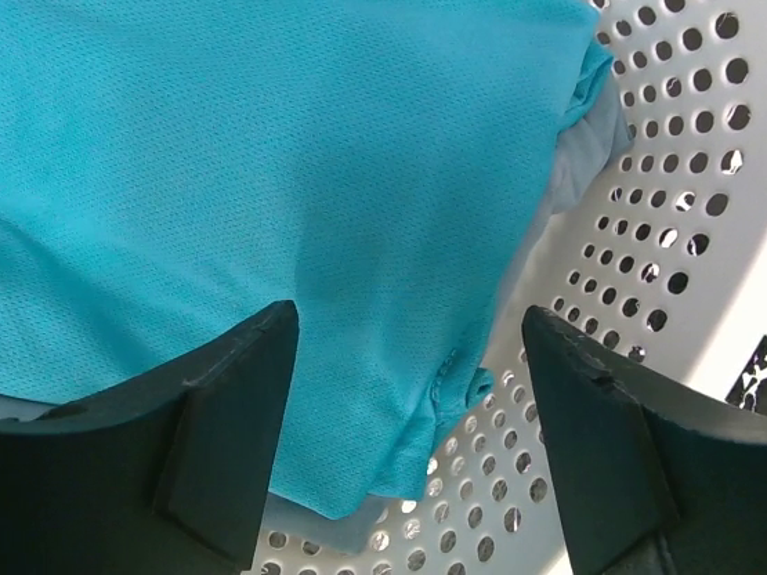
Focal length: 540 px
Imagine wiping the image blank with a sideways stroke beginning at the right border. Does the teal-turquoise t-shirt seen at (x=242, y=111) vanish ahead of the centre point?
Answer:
No
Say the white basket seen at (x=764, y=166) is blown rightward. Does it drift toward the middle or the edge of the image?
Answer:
The edge
